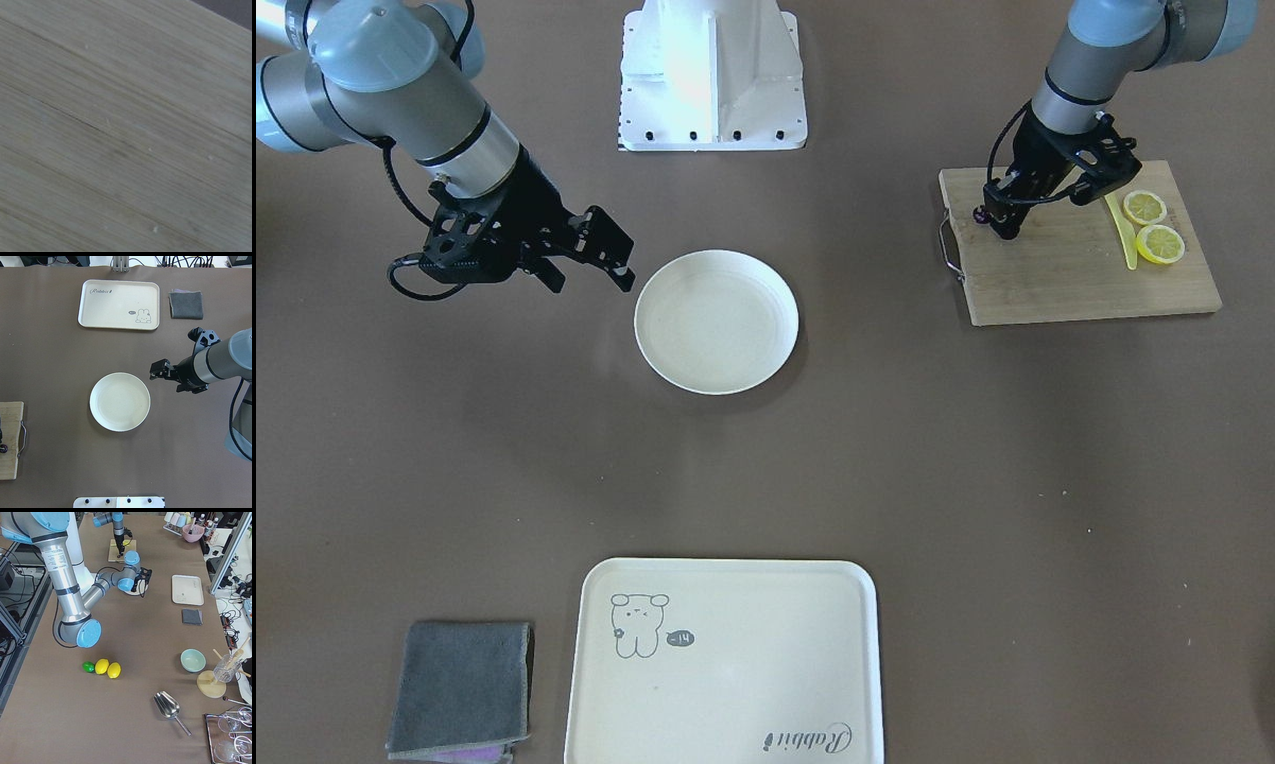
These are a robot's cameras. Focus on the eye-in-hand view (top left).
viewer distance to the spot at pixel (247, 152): 174 millimeters.
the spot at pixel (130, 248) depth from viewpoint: 171 millimeters.
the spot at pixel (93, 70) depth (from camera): 179 millimeters.
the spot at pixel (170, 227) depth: 171 millimeters.
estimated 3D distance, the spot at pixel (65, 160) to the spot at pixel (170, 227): 53 millimeters.
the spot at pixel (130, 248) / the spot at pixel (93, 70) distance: 78 millimeters.
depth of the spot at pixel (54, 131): 176 millimeters.
